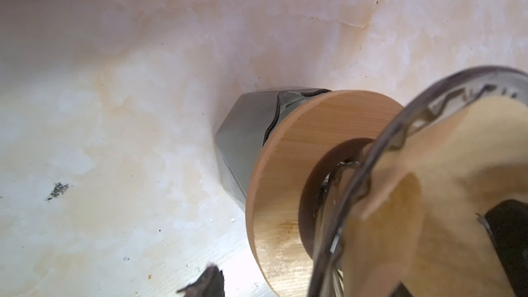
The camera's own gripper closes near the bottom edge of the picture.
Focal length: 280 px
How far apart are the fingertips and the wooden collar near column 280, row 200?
0.030m.
